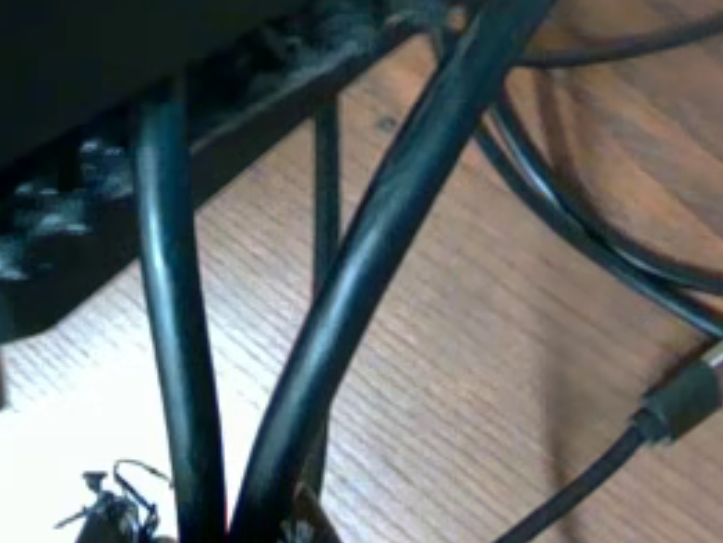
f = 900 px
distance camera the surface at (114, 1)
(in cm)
Maybe 5.6 cm.
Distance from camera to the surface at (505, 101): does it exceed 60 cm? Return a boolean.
false
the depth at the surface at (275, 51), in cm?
8.0 cm.
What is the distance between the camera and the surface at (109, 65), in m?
Looks like 0.060 m.
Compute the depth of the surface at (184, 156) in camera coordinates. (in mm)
Estimated at 77 mm.
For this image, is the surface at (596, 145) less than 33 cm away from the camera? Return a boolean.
true
